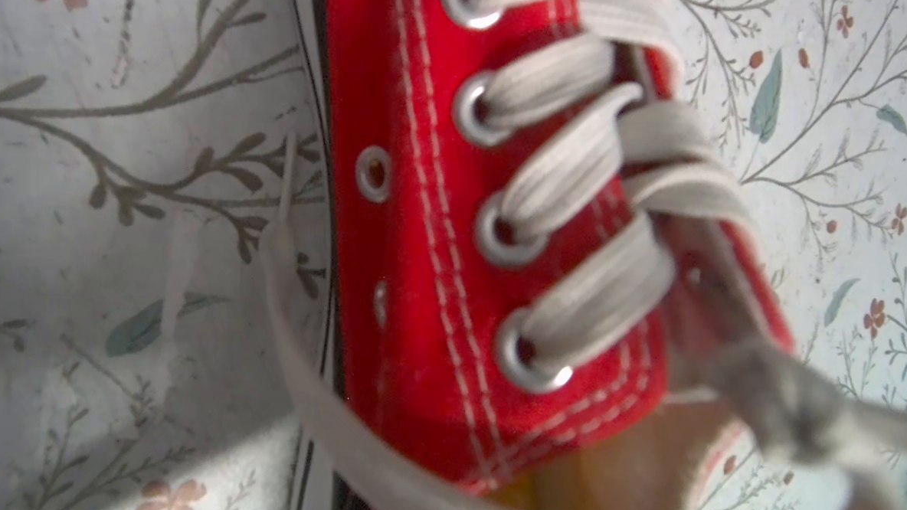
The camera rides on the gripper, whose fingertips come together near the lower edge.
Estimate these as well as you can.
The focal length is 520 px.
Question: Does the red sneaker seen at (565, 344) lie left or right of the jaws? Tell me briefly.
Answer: right

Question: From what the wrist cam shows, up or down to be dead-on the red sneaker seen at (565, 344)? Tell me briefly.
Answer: The answer is up.

